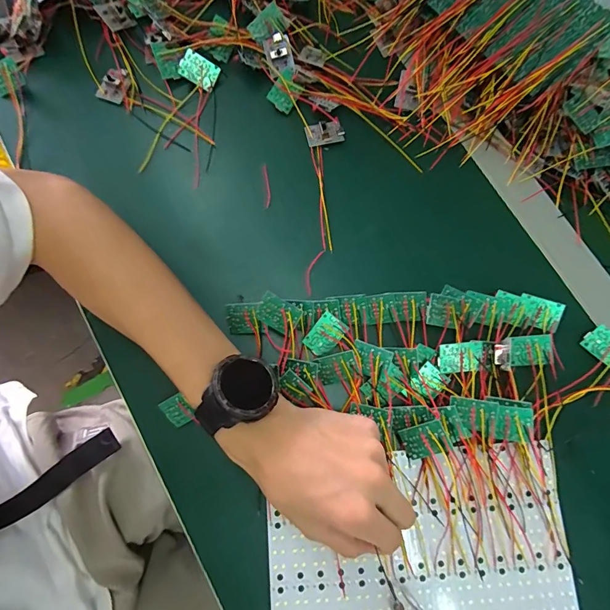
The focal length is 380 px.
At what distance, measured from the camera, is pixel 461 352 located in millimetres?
316

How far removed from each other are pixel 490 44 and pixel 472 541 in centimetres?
43.9

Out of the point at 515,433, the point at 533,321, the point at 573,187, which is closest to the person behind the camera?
the point at 515,433

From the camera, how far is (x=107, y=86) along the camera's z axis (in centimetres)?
38.4

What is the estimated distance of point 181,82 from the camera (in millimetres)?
390

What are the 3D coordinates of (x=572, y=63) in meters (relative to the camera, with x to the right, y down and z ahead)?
(0.246, -0.222, 0.351)

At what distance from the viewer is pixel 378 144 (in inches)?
14.88

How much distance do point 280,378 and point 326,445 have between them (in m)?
0.071

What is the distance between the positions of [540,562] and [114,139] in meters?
0.533

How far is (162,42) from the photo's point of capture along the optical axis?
1.266 ft

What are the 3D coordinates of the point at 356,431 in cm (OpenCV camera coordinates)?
(3.7, 9.1, 27.4)

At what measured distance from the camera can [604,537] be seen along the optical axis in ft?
1.037

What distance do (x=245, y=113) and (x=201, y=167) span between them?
0.072 metres

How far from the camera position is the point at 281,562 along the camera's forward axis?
0.301m

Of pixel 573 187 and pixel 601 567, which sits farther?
pixel 573 187

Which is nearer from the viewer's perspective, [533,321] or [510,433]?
[510,433]

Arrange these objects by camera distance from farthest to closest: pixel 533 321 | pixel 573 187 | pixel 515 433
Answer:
1. pixel 573 187
2. pixel 533 321
3. pixel 515 433

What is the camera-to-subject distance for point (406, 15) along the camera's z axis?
38.1 centimetres

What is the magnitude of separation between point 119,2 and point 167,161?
17.9 cm

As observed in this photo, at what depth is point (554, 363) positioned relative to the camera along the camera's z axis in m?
0.330

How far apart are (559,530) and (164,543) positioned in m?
0.409

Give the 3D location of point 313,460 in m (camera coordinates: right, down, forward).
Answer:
(0.006, 0.105, 0.258)

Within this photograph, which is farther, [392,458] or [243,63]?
[243,63]
